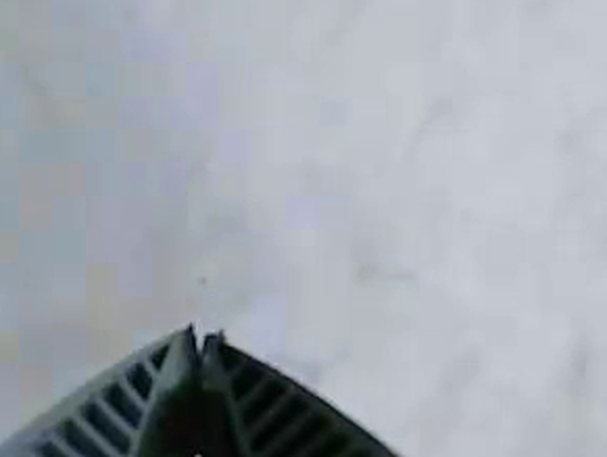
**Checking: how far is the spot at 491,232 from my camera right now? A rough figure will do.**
~13 cm

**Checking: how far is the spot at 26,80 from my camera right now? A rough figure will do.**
~12 cm

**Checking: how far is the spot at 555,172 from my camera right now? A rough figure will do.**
~13 cm

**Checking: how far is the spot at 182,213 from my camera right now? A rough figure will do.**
~13 cm

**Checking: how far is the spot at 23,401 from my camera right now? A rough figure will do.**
~13 cm

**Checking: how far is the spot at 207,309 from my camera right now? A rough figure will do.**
~13 cm

